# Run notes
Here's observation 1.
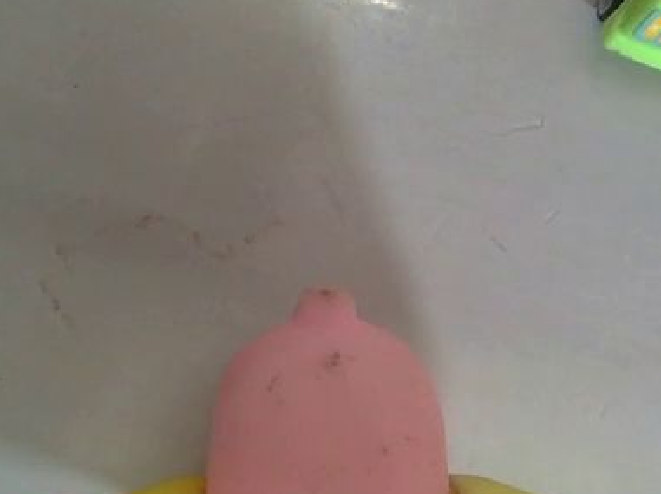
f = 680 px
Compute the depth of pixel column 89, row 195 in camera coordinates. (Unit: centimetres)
about 10.3 centimetres
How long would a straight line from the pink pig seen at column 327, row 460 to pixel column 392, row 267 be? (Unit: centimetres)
about 3.6 centimetres
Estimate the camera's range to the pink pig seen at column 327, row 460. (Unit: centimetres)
about 7.5 centimetres
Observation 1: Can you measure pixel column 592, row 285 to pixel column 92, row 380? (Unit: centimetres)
about 7.6 centimetres
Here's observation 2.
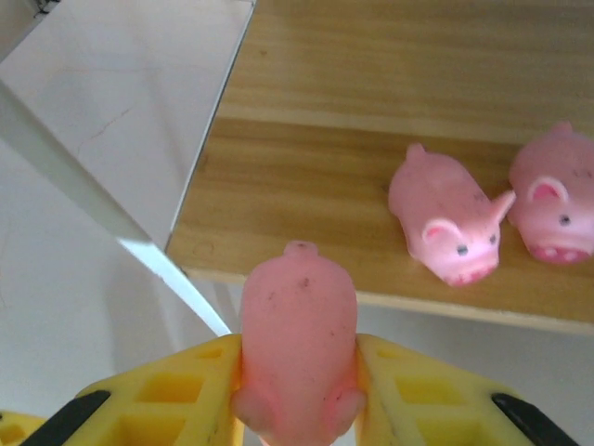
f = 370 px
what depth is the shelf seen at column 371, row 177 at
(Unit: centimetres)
about 15.8 centimetres
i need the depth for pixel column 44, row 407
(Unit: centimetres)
about 26.9 centimetres
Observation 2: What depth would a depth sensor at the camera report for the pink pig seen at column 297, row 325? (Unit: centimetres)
about 7.7 centimetres
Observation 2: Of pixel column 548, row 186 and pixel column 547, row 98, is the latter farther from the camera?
yes
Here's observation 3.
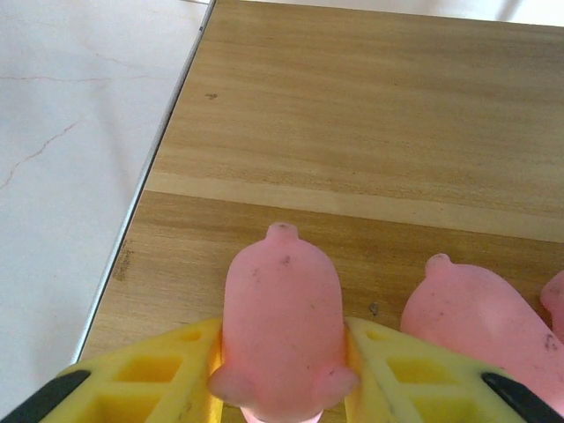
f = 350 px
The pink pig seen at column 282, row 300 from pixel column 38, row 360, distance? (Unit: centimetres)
about 26.1 centimetres
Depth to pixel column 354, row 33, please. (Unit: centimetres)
about 16.5 centimetres
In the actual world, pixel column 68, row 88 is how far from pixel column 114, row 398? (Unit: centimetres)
about 40.6 centimetres
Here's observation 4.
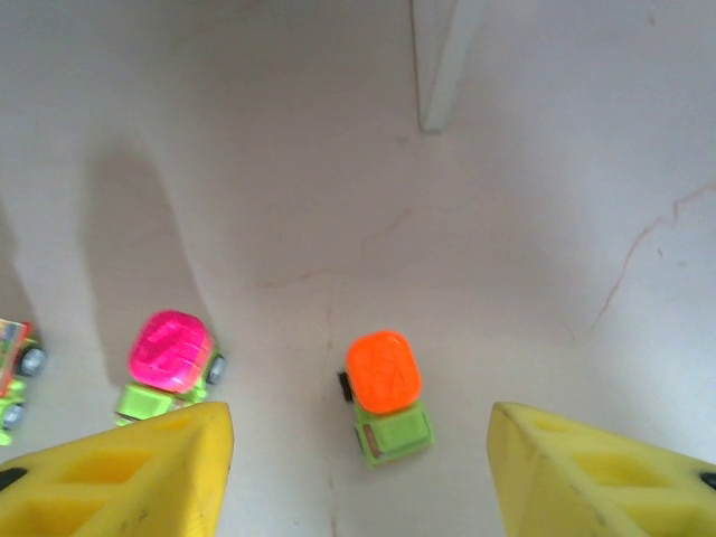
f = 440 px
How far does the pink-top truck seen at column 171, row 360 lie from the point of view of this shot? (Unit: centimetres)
about 16.1 centimetres
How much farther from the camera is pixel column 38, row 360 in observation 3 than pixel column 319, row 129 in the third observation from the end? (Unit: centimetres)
7.5 centimetres
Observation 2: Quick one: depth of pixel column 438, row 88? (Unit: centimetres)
about 18.1 centimetres
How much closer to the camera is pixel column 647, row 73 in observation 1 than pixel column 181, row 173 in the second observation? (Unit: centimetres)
25.6 centimetres
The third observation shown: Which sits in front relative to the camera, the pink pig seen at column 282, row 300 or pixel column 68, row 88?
the pink pig seen at column 282, row 300
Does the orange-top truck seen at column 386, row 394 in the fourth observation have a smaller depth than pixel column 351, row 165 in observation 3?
no
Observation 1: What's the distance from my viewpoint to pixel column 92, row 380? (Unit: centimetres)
about 9.9 centimetres
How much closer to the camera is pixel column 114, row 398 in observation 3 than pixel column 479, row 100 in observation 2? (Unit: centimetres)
11.7 centimetres
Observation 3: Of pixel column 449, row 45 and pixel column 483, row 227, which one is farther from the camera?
pixel column 449, row 45
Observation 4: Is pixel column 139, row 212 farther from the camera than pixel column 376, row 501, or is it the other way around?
pixel column 139, row 212
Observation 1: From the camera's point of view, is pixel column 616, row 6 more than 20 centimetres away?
no
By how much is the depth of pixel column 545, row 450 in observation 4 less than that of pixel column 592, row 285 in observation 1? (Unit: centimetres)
3.3 centimetres
